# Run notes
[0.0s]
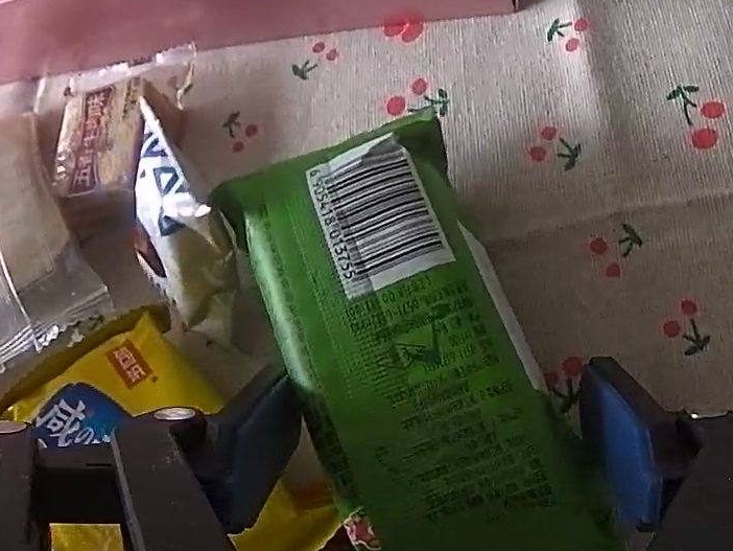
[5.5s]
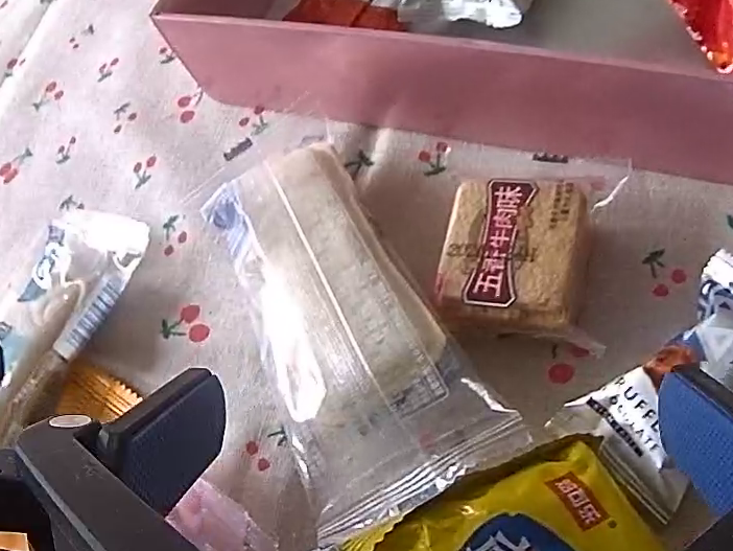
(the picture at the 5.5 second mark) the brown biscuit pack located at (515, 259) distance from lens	7.5 in
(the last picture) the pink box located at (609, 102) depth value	7.8 in
